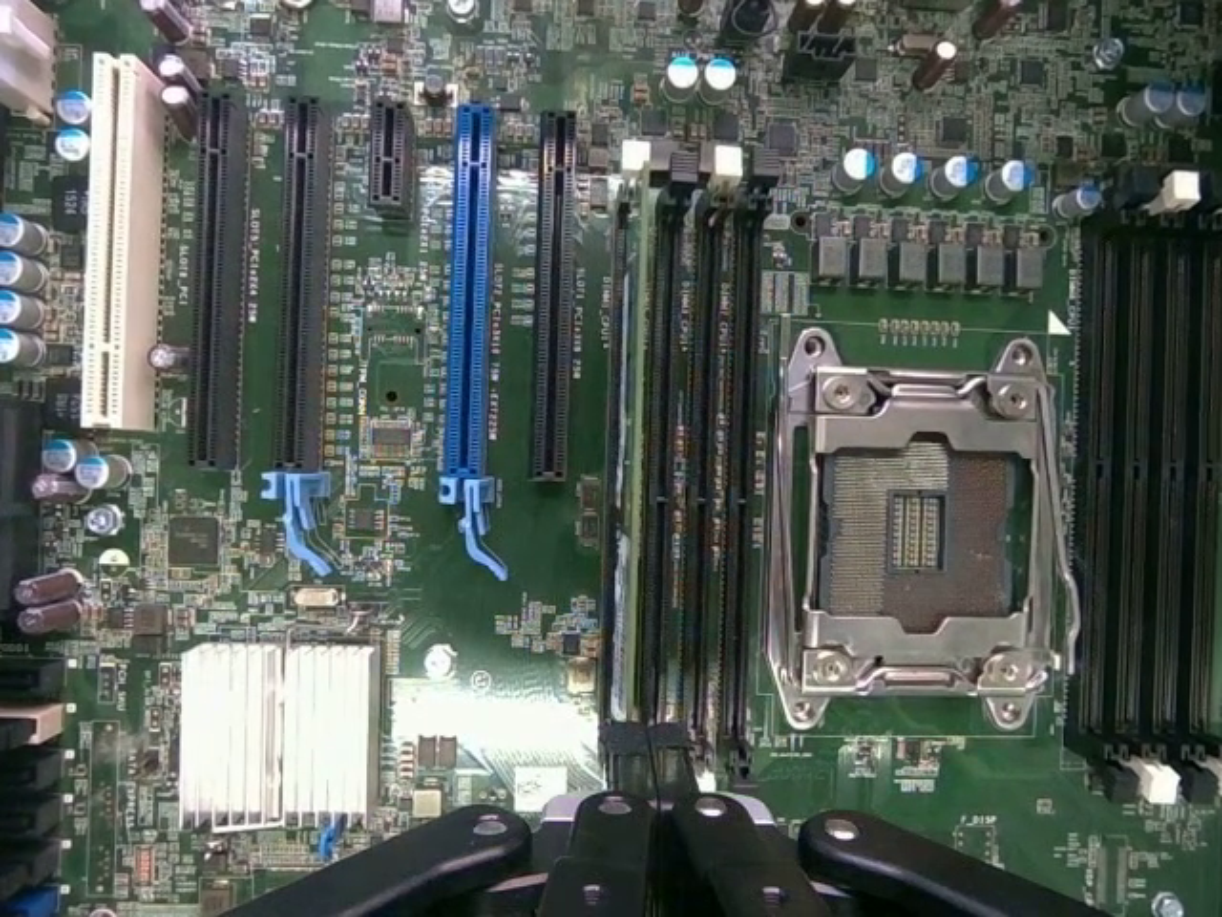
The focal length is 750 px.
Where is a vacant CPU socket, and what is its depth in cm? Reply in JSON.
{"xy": [919, 507], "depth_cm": 19.6}
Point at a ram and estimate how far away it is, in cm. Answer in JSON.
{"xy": [642, 480], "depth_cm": 19.3}
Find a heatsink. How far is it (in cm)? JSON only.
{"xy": [275, 730], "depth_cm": 18.0}
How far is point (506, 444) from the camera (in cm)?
19.1
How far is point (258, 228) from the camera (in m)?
0.187
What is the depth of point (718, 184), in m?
0.178
